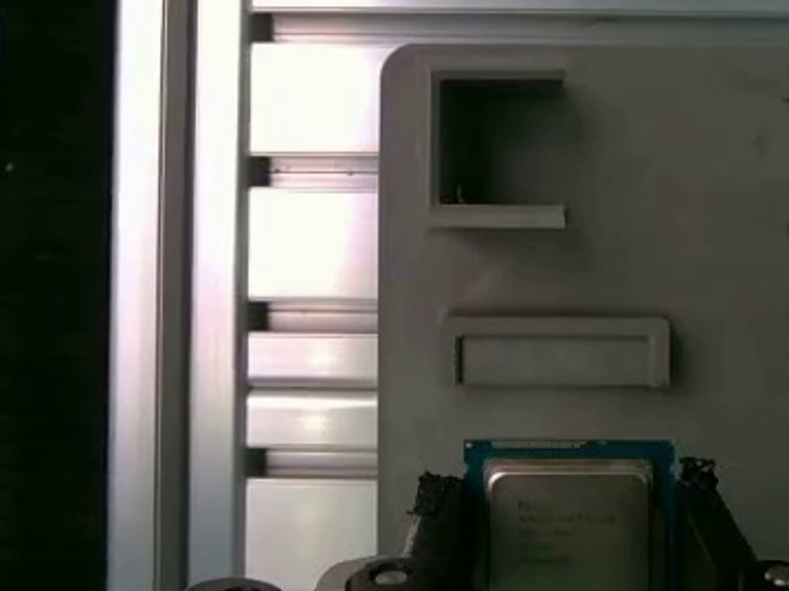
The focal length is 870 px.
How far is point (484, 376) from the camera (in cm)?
22.2
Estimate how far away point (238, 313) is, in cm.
23.9
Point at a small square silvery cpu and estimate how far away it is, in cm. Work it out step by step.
Position in the image: (570, 519)
Edges: (489, 551), (651, 551)
Size in pixels = 651 - 489 = 162 px
Physical size: about 2.8 cm
Depth = focal length * physical size / size in pixels = 870 * 2.8 / 162 = 15.0 cm
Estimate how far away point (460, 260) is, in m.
0.232
